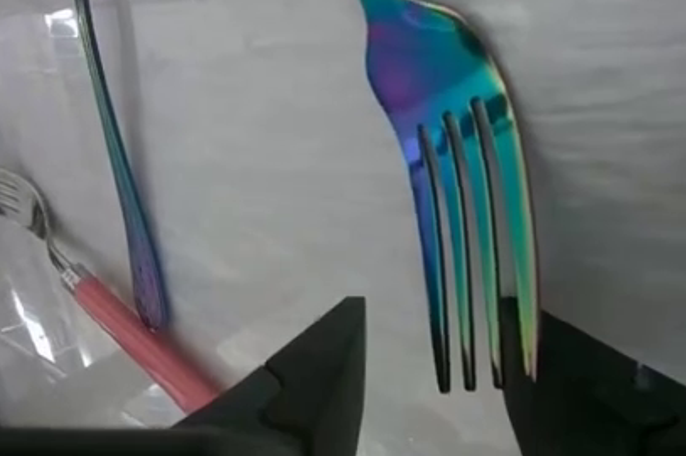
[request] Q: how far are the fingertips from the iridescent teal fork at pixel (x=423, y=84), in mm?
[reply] 45 millimeters
